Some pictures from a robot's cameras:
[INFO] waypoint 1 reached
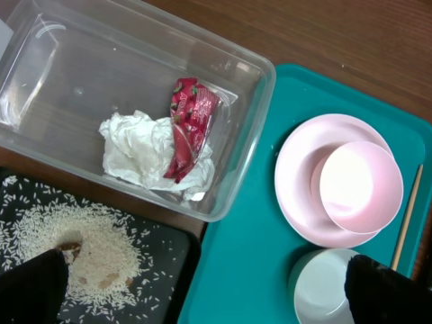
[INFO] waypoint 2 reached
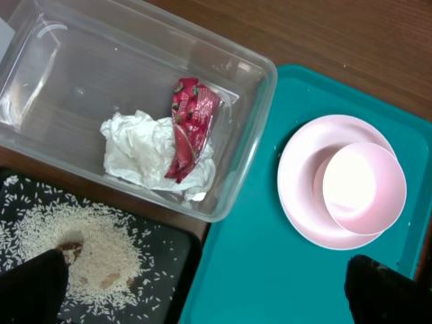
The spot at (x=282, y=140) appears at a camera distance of 16.5 inches.
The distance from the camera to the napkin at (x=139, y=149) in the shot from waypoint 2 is 13.3 inches.
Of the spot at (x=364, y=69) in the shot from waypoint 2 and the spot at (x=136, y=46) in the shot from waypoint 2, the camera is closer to the spot at (x=136, y=46) in the shot from waypoint 2.
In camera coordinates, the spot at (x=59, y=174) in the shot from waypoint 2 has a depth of 14.4 inches.
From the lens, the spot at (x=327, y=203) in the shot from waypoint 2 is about 16.3 inches away.
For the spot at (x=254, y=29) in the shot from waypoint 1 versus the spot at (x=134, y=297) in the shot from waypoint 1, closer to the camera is the spot at (x=134, y=297) in the shot from waypoint 1.
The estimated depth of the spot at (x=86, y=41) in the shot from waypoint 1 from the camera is 14.8 inches.
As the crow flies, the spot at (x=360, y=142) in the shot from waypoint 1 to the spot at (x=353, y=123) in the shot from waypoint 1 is 1.6 inches.
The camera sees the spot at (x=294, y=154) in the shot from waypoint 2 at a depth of 16.1 inches.
